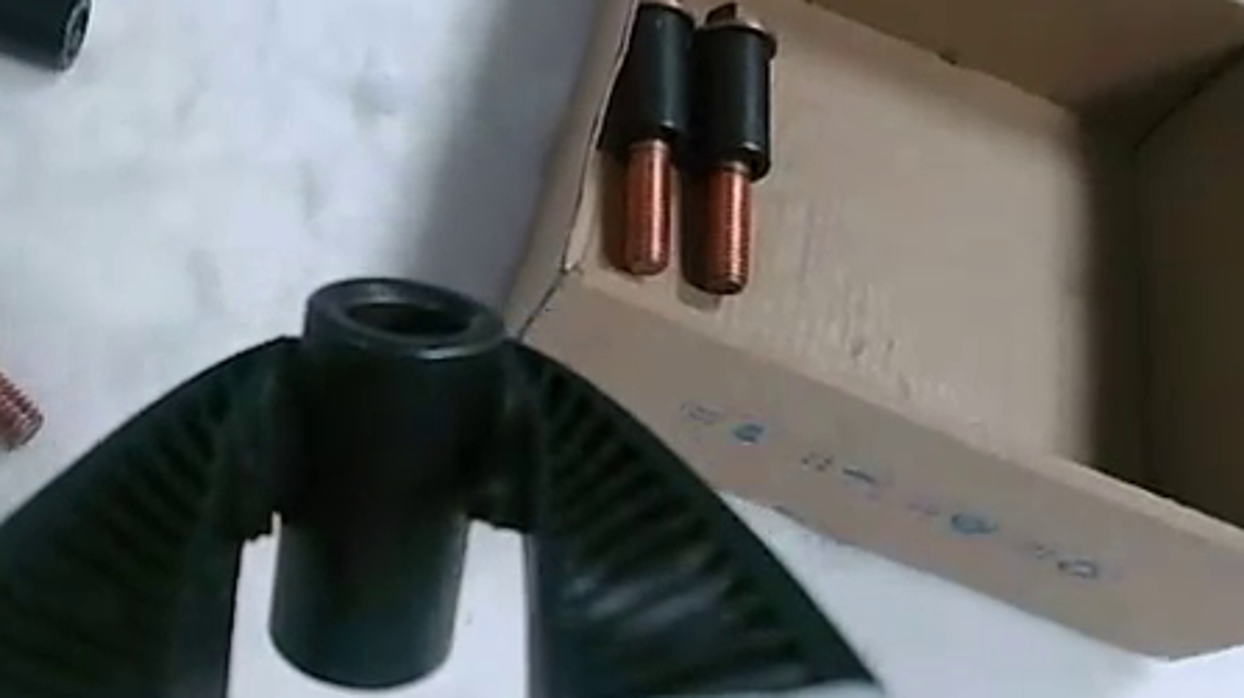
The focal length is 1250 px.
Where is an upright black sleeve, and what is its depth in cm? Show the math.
Pixel: (388, 485)
Edge pixels: (286, 475), (478, 493)
Size in the image = √((478 - 286)² + (493 - 475)²) = 193 px
Actual size ≈ 1.8 cm
Distance = focal length × actual size / size in the image = 1250 × 1.8 / 193 = 11.7 cm
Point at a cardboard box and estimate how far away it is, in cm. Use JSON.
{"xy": [914, 474], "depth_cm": 22.5}
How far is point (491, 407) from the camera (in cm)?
11.9
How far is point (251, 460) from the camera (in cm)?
11.0
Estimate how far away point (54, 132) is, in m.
0.26
